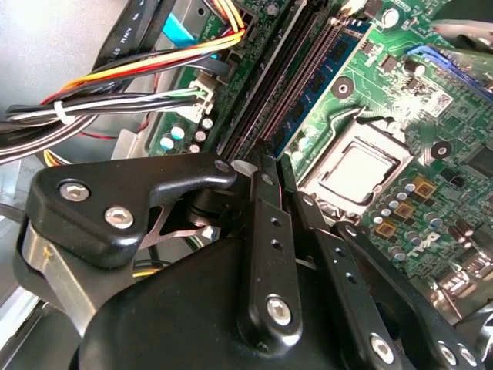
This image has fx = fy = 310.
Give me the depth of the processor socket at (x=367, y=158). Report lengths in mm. 182 mm.
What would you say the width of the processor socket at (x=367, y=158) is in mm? 55 mm.
